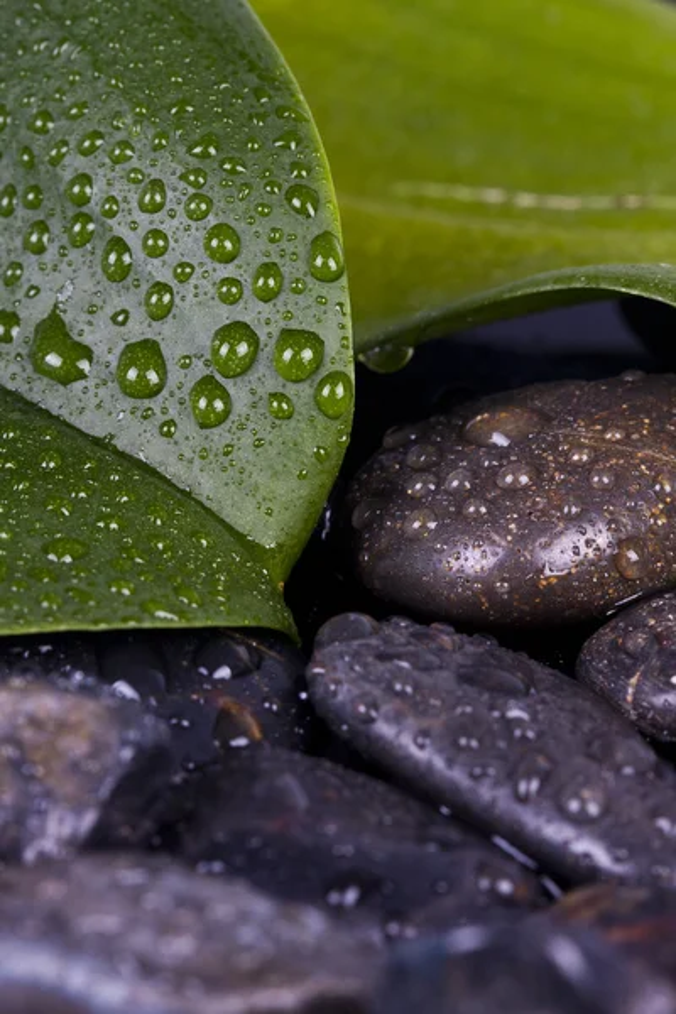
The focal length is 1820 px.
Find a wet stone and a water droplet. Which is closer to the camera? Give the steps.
Wet stone: at (345, 842), depth ~ 18.5 cm
Water droplet: at (502, 426), depth ~ 23.5 cm
Comparison: 18.5 < 23.5
Answer: wet stone
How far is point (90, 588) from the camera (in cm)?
20.7
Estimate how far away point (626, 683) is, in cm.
21.4
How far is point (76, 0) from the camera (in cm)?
25.3
